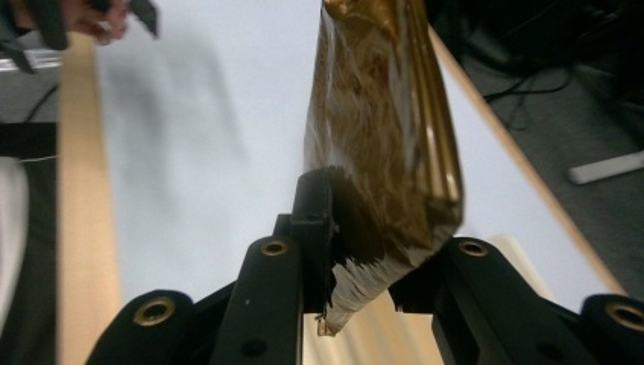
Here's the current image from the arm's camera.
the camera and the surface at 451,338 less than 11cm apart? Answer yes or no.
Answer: Yes.
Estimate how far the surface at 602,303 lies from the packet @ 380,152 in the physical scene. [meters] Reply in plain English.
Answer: As the crow flies, the packet @ 380,152 to the surface at 602,303 is 0.048m.
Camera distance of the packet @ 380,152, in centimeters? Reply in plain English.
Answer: From the lens, the packet @ 380,152 is about 6.2cm away.
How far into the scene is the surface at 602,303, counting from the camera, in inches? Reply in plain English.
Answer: Measured from the camera, the surface at 602,303 is 2.3in away.
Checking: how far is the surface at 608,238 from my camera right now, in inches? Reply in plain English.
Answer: Looking through the camera, the surface at 608,238 is about 48.2in away.
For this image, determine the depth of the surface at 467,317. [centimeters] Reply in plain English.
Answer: In camera coordinates, the surface at 467,317 has a depth of 6.0cm.
